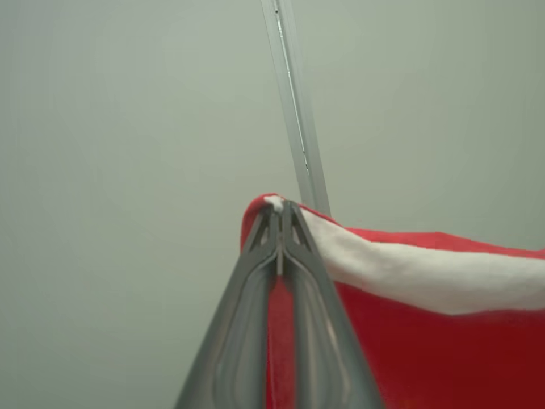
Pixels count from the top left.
please estimate depth for the point at 298,124
(in centimetres) Roughly is fine. -> 56
distance from camera to the point at 476,111? (in centimetres) Roughly is fine. -> 61
Report the depth value at the point at 154,318. (in centimetres) Roughly is fine. -> 59
Tell me how far into the scene the point at 61,86 sits, measured from the camera. (in centimetres) Roughly is fine. -> 47
Based on this photo, what's the distance between the point at 476,111 and the point at 163,148? (in centimetres) Roughly is fine. -> 68
